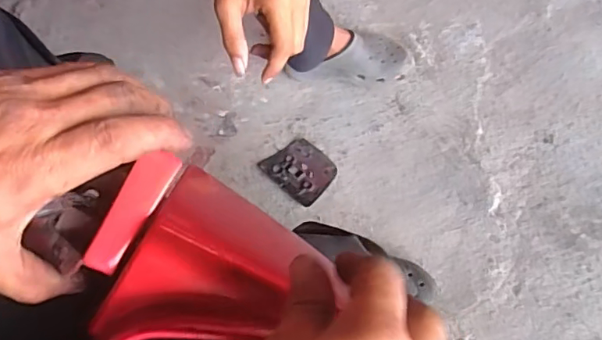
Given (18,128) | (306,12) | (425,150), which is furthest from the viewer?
(425,150)

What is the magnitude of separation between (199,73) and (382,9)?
0.423 metres

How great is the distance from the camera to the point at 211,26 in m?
1.120

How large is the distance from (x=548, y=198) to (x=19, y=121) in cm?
89.8

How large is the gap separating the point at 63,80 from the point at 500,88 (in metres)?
0.939

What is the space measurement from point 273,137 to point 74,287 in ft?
2.453

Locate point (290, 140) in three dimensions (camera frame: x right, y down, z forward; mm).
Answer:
(-21, -58, 1009)

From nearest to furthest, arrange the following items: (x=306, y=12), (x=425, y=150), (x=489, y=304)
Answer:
(x=306, y=12) → (x=489, y=304) → (x=425, y=150)

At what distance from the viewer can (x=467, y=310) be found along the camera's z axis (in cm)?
83.9

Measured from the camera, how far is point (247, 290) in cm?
26.1

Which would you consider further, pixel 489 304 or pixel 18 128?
pixel 489 304

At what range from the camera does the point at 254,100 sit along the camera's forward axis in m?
1.052

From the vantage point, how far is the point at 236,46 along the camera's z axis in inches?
19.53

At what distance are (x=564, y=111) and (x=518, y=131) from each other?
0.100 meters

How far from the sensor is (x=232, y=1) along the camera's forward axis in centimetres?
48.9

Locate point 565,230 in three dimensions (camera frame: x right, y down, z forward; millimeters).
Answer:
(458, 104, 892)

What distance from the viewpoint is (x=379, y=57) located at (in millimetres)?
1010

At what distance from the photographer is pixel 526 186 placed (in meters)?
0.941

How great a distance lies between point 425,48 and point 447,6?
0.436 ft

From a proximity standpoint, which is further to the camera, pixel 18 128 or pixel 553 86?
pixel 553 86

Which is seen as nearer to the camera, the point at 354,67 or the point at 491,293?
the point at 491,293

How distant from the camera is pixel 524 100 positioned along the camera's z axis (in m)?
1.020

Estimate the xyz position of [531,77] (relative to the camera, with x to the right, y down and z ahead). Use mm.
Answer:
(465, -186, 1044)
